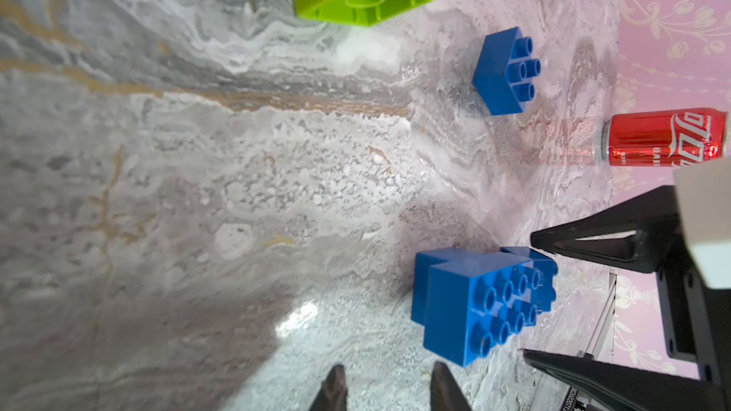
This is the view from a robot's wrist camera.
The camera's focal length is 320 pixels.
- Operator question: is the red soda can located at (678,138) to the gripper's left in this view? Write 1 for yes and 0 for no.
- 0
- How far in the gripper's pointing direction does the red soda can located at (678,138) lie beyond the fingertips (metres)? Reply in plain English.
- In the gripper's forward direction, the gap from the tips to the red soda can located at (678,138) measures 0.297 m.
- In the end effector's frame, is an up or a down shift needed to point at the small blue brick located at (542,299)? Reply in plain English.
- In the tool frame, pointing straight at the small blue brick located at (542,299) requires the gripper to move down.
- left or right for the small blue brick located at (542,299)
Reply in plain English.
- With the gripper as reference, the small blue brick located at (542,299) sits to the right.
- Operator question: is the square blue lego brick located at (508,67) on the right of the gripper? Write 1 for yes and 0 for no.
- 1
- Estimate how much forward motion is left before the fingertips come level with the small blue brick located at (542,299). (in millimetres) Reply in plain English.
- The along-axis distance from the fingertips to the small blue brick located at (542,299) works out to 66 mm.
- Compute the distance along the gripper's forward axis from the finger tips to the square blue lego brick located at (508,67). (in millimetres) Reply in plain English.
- Measured along the approach axis, the fingertips are short of the square blue lego brick located at (508,67) by 118 mm.
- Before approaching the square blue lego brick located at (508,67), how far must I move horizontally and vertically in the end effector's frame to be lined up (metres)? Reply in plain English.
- To line the gripper up with the square blue lego brick located at (508,67) in its own frame, it should move 0.063 m right and 0.070 m up.
